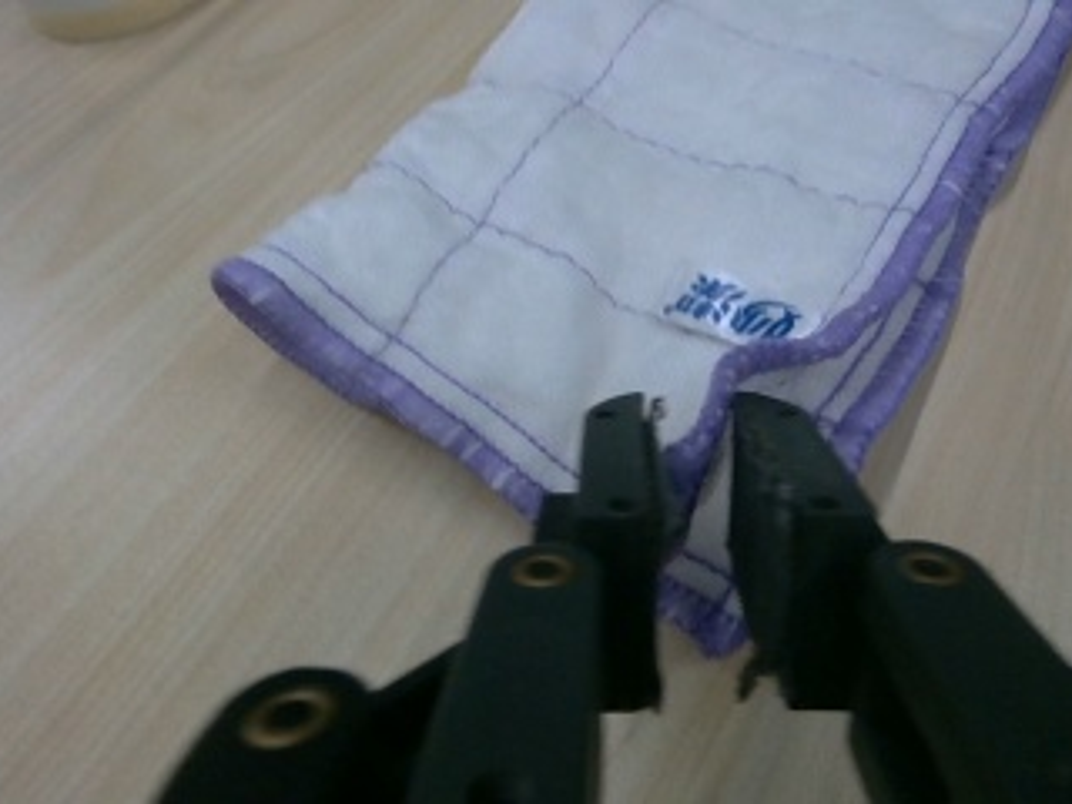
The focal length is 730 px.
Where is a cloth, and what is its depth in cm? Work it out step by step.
Location: (664, 222)
Edges: (239, 257), (963, 257)
Size in pixels = 963 - 239 = 724 px
True size ≈ 14.9 cm
Depth = focal length * true size / size in pixels = 730 * 14.9 / 724 = 15.0 cm
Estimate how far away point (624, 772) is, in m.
0.113
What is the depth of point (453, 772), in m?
0.048
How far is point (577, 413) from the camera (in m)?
0.126
